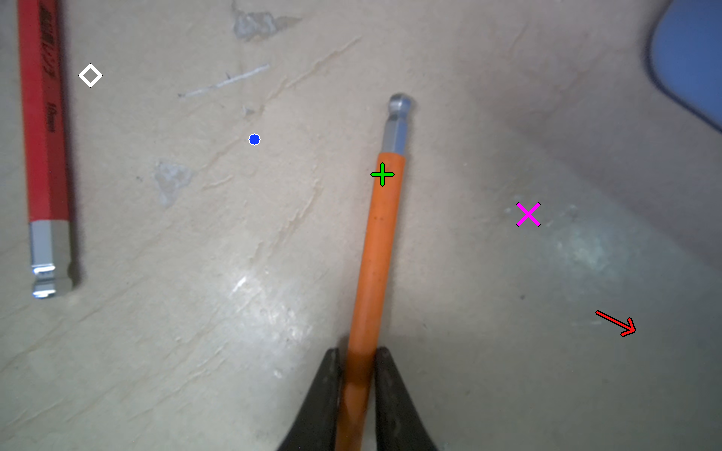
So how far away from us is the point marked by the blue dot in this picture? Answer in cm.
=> 10
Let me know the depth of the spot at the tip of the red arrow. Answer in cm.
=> 9
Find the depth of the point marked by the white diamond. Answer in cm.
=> 11
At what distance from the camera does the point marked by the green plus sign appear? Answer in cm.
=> 9
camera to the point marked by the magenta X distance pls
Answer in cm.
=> 10
